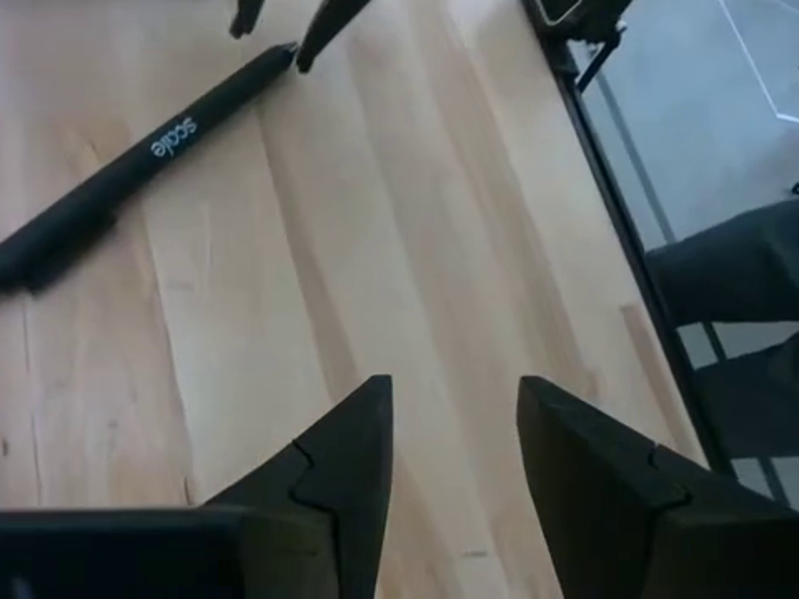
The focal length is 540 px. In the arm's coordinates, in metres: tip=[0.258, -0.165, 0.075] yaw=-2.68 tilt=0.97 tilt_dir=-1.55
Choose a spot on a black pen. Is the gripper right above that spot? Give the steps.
Black pen: at (25, 263)
Where the gripper would land: (318, 462)
Error right in the picture ≈ -0.087 m
Error up in the picture ≈ 0.039 m
Picture right, in the arm's axes = (cos(yaw), sin(yaw)) = (cos(-2.68), sin(-2.68)) = (-0.895, -0.445)
Picture up, in the arm's axes = (-sin(yaw), cos(yaw)) = (0.445, -0.895)
Move = error right × picture right + error up × picture up = -0.087 × (-0.895, -0.445) + 0.039 × (0.445, -0.895) = (0.095, 0.004) m
New position = tip + move = (0.258, -0.165) + (0.095, 0.004) = (0.353, -0.161) m
Length of the move = √(0.095² + 0.004²) = 0.095 m
Lined up (within 0.02 m)? 0.095 ≥ 0.02, so no
